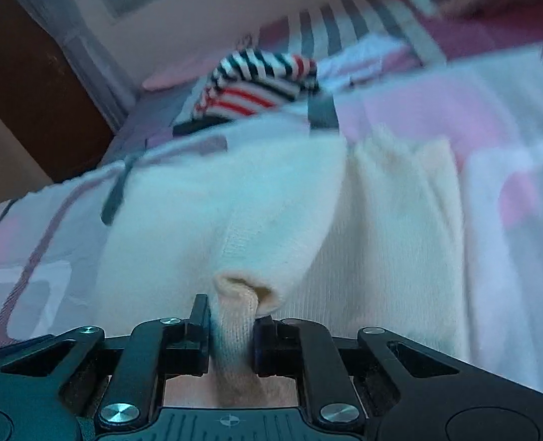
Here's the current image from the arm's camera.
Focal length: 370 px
Operator: Find the distance between the surface at (507, 128) and the surface at (392, 377).
Robot: 0.22 meters.
Operator: Compared to the surface at (392, 377), how much farther from the lens is the surface at (507, 128)?
Robot: 0.14 meters.
Operator: Answer this for the image: the surface at (334, 16) closer to the camera than the surface at (75, 142)? Return a boolean.
Robot: True
Operator: How far is the surface at (3, 100) beyond the surface at (85, 268) as seen from the camera?
Robot: 1.65 meters.
Operator: Quick one: depth of the surface at (250, 36)?
Robot: 1.56 meters.
